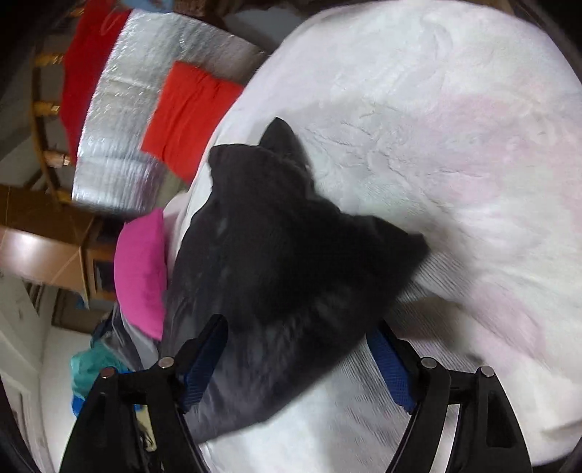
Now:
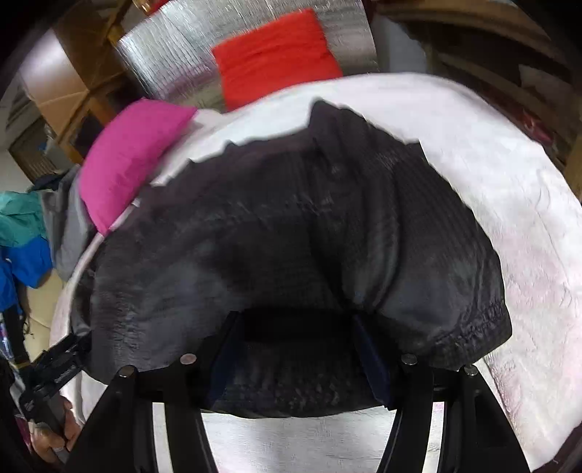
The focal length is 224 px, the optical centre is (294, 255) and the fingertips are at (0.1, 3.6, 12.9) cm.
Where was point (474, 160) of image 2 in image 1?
[351, 73]
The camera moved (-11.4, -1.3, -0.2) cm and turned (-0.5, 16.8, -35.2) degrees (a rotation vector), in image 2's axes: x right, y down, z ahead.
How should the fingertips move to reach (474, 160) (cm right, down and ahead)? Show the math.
In image 1: (351, 73)
Lens distortion: too large to triangulate
Estimated depth ≈ 17.7 cm
Right of the camera ≈ 20.9 cm
Down from the camera ≈ -11.1 cm
From the fingertips = (right, down, depth) - fingertips = (20.9, -11.1, 17.7) - (0.1, 3.6, 12.9) = (20.8, -14.7, 4.8) cm
Between the fingers? no
